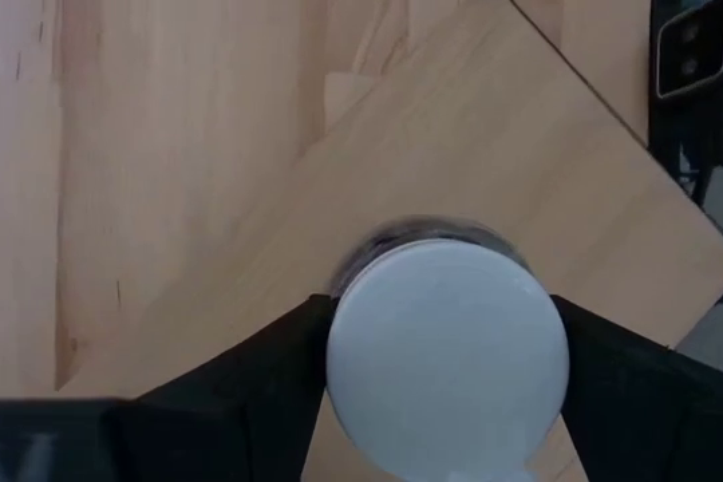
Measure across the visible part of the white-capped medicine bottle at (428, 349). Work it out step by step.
Real size ~ 4.7 cm
Endpoints: (327, 349), (568, 349)
Apparent size = 568 - 327 = 241 px
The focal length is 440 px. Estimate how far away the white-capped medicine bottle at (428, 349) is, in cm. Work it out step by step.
Distance from the camera = focal length * real size / apparent size = 440 * 4.7 / 241 = 8.6 cm
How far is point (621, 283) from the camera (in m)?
0.192
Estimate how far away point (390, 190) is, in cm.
18.1
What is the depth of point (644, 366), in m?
0.070
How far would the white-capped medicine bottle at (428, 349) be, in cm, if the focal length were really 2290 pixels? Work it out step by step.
Distance from the camera = focal length * real size / apparent size = 2290 * 4.7 / 241 = 44.7 cm
